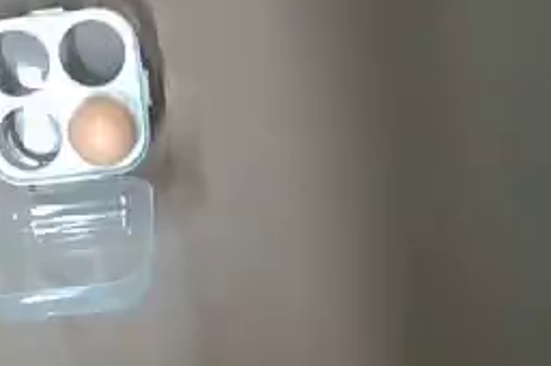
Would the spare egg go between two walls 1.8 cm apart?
No
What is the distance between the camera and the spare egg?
48.9 cm
